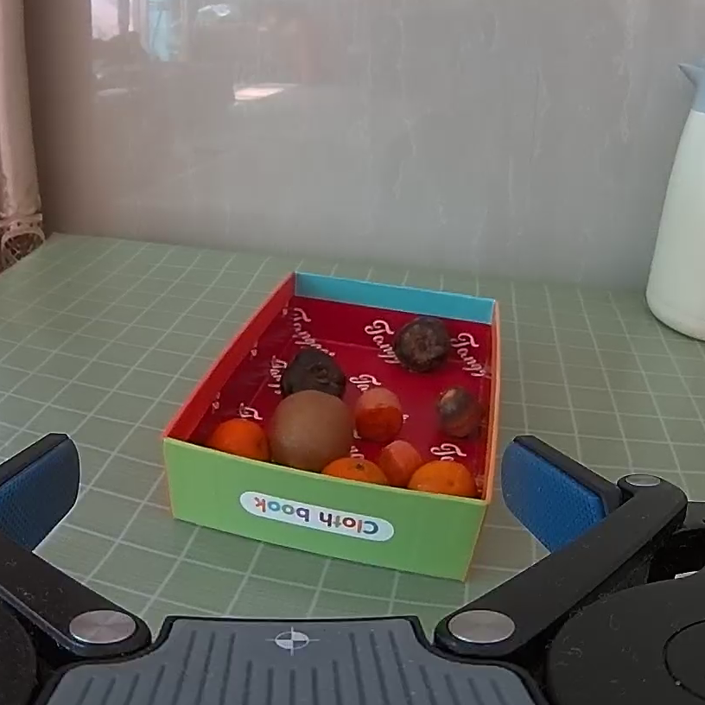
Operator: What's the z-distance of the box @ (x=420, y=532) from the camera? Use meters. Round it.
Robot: 0.28 m
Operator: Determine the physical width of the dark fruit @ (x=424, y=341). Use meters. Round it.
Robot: 0.04 m
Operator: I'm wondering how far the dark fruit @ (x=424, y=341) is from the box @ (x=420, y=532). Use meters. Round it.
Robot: 0.20 m
